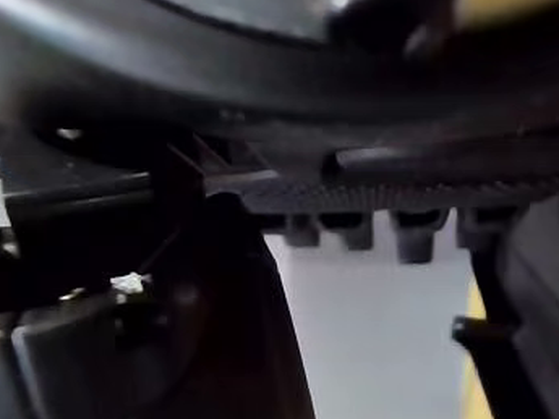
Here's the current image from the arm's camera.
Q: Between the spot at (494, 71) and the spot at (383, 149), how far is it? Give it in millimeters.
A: 16
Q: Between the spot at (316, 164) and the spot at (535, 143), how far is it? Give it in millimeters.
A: 28
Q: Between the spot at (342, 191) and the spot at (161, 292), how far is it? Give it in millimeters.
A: 33
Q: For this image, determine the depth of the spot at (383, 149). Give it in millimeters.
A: 64
